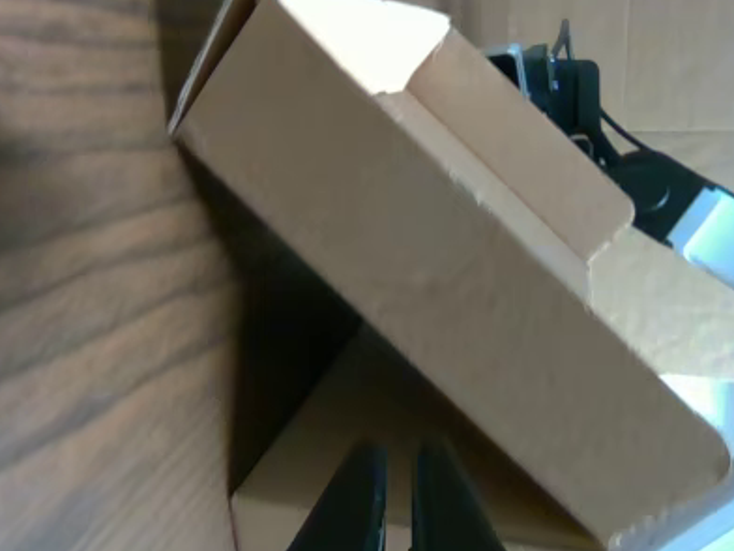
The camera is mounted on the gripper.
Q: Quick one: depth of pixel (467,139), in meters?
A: 0.294
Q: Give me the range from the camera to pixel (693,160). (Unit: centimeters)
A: 86.6
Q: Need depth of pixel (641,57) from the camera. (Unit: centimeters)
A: 83.9
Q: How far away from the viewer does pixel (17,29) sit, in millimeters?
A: 101
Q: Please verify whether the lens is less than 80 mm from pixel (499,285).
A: no
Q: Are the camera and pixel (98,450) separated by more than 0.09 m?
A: yes
